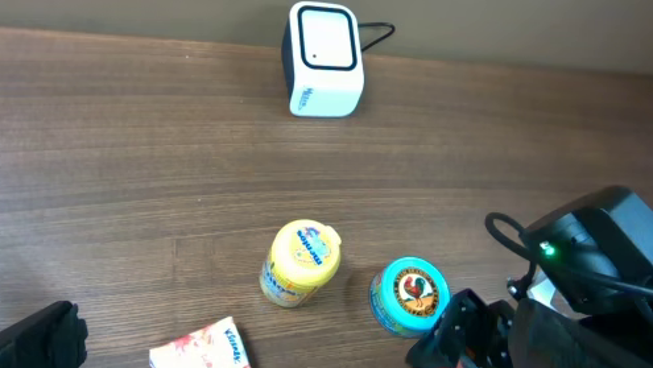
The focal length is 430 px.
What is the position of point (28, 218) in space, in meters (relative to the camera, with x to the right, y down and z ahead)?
(-0.278, 0.032, 0.379)

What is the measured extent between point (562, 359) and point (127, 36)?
57.4 cm

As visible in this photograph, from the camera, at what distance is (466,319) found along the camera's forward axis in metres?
0.35

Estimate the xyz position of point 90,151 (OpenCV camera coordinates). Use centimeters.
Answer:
(-24.8, -3.5, 43.1)

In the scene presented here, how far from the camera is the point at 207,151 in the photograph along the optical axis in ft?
1.55

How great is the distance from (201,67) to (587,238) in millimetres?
448

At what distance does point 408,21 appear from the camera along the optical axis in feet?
2.03

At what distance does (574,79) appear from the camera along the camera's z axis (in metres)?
0.76

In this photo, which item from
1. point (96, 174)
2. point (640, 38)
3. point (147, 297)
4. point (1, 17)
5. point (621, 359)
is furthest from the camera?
point (640, 38)

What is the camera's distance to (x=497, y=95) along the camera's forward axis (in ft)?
2.21

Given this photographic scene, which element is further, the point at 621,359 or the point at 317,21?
the point at 317,21

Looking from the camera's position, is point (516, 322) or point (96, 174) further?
point (96, 174)

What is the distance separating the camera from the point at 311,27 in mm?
507

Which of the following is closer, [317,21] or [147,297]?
[147,297]

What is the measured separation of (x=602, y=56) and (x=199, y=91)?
0.70 m

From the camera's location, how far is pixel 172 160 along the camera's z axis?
45.5cm

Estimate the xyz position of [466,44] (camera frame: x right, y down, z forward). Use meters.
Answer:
(0.219, -0.221, 0.683)

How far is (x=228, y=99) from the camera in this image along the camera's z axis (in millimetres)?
518

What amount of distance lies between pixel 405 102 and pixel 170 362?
0.44 metres

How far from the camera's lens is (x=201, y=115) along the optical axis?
0.49 meters

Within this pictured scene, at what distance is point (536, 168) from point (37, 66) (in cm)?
65.2

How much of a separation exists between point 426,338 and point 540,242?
0.15 metres

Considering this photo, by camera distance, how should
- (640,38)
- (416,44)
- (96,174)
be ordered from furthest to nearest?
(640,38)
(416,44)
(96,174)
